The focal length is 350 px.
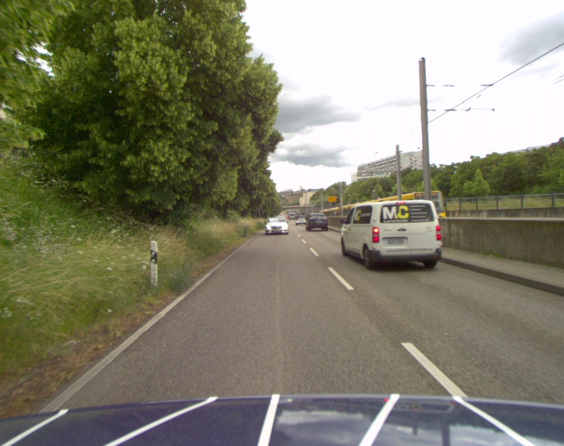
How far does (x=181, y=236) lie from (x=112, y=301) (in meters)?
8.45

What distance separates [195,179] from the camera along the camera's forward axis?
12196 mm

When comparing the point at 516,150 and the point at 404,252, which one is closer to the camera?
the point at 404,252

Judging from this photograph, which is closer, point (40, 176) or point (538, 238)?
point (538, 238)

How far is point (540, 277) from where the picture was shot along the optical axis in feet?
24.8

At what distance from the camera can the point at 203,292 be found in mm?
8059

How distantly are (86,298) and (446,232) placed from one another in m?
7.16

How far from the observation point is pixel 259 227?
42.0 m

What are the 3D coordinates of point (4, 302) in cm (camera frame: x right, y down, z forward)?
(-370, 106, 464)

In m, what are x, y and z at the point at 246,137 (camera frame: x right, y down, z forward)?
(-1.31, -3.05, 12.61)

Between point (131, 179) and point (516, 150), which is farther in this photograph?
point (516, 150)

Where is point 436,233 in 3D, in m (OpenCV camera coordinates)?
(3.39, 0.22, 7.86)

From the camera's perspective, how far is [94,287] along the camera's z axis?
5.65 meters

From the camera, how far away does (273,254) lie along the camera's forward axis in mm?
14851

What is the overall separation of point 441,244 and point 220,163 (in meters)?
8.13

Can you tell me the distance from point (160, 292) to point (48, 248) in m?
2.86

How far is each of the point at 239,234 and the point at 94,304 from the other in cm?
1941

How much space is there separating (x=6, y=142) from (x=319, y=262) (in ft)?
30.8

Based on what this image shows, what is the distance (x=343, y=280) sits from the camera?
888cm

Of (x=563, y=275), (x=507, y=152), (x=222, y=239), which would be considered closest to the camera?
(x=563, y=275)

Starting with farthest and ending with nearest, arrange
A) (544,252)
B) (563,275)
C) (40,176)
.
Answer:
1. (40,176)
2. (544,252)
3. (563,275)

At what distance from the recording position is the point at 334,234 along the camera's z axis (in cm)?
2804

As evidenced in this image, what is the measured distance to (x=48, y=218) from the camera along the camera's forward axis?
9.20 m
